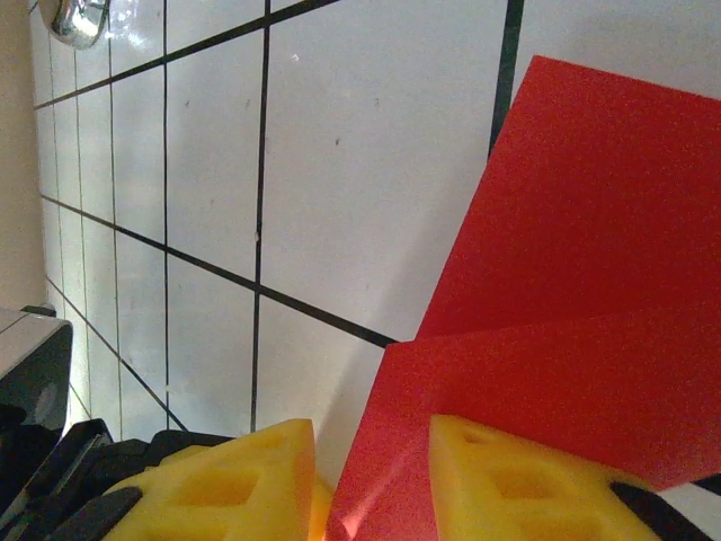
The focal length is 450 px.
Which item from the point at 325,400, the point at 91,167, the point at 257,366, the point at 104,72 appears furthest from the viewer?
the point at 91,167

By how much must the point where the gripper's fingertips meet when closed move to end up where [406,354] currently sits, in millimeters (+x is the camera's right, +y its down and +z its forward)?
(8, -17, 2)

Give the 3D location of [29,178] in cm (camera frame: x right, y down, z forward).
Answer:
(-42.2, -12.3, 56.3)

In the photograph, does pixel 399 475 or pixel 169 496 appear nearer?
pixel 169 496

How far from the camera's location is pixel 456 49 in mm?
105

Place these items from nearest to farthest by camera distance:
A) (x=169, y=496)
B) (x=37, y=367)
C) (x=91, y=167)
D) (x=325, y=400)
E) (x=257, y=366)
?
(x=169, y=496) → (x=37, y=367) → (x=325, y=400) → (x=257, y=366) → (x=91, y=167)

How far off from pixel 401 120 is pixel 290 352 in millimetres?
93

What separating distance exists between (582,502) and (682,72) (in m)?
0.07

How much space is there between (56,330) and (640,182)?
0.476 feet

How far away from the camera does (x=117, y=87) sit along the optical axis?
11.47 inches

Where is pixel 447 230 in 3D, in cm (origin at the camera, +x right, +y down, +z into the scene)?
(2.2, -1.1, 11.1)

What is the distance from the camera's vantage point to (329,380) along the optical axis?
0.15 metres

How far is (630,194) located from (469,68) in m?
0.05

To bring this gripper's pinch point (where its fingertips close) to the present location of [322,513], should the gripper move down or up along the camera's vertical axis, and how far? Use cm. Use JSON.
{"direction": "down", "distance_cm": 4.4}

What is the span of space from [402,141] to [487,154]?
2.7 centimetres

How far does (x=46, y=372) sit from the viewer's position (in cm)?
12.4

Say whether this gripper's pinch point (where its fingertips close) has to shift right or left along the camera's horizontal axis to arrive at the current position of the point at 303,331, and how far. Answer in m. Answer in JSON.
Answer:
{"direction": "left", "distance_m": 0.022}

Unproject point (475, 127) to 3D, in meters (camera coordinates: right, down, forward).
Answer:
(0.027, -0.034, 0.103)

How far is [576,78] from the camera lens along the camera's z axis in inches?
3.05

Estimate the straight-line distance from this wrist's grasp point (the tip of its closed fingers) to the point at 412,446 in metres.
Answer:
0.01

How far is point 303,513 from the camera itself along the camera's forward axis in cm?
8.2

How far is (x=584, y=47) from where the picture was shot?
0.278ft

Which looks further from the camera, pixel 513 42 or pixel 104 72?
pixel 104 72

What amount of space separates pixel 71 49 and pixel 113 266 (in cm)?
19.8

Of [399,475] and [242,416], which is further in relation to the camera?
[242,416]

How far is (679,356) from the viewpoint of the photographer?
0.07 metres

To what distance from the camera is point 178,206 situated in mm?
233
